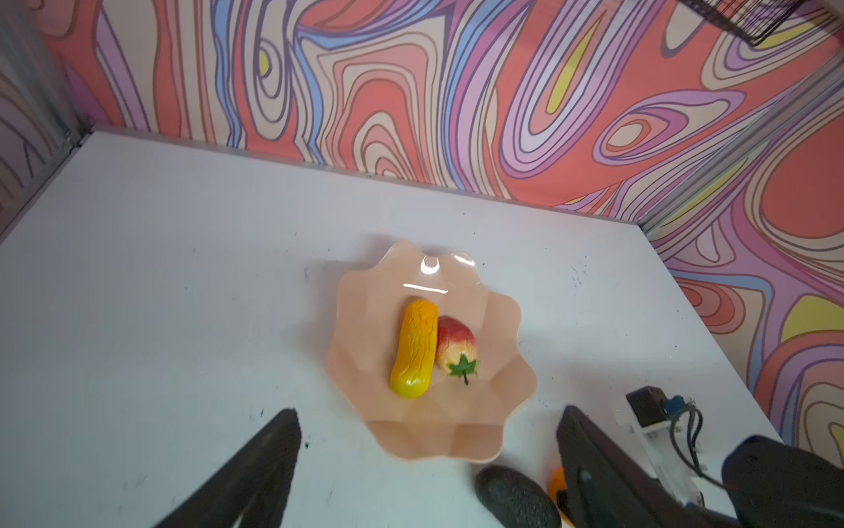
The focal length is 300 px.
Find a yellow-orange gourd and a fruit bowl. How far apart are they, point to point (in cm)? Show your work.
Yellow-orange gourd: at (417, 338), depth ≈ 36.0 cm
Fruit bowl: at (449, 424), depth ≈ 32.9 cm
Gap across the image ≈ 9.0 cm
Depth gap = 36.0 − 32.9 = 3.1 cm
Total distance = √(gap across the image² + depth gap²) = √(9.0² + 3.1²) = 9.5 cm
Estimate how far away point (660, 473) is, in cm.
29.1
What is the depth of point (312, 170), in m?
0.52
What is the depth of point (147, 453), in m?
0.26
